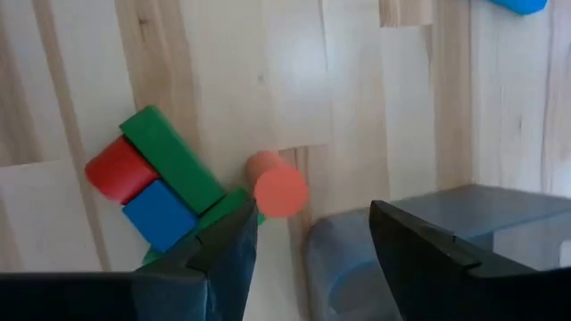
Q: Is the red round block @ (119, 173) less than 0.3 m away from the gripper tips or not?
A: Yes.
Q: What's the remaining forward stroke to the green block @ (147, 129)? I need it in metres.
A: Around 0.078 m.
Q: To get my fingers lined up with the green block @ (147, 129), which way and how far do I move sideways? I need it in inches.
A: Left by 3.9 in.
